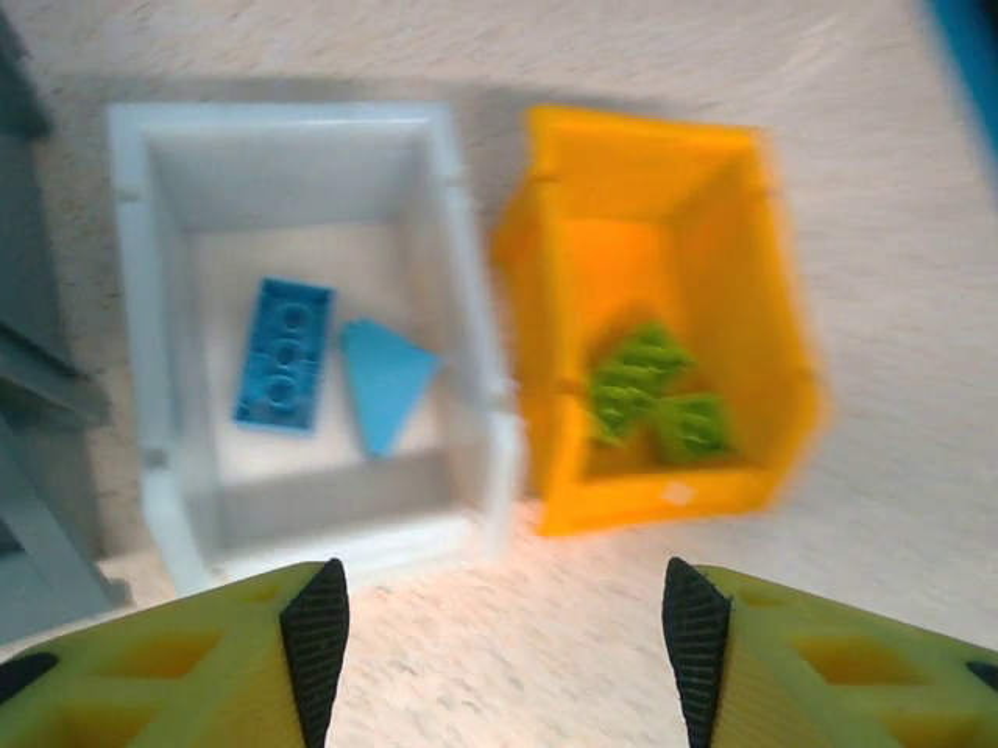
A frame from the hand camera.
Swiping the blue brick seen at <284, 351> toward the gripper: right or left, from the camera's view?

Right

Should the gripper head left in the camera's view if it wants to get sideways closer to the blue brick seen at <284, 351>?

Yes

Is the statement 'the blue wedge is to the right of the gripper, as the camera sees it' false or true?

False

